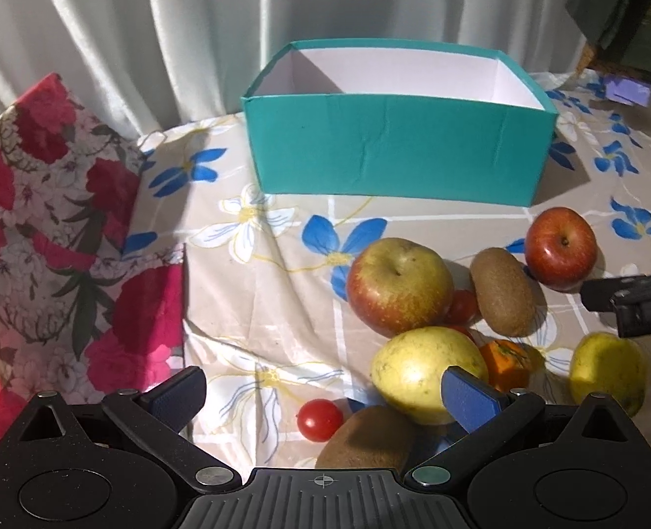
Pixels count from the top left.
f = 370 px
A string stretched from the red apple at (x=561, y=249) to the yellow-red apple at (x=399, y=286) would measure fourteen centimetres.
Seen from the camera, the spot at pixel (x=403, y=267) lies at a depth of twenty-three centimetres.
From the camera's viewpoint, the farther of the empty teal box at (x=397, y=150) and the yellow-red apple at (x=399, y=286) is the empty teal box.
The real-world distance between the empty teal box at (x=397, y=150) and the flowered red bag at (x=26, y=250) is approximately thirty-four centimetres.
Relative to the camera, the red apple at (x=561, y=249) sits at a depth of twenty-four centimetres.
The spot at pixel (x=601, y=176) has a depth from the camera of thirty-seven centimetres.
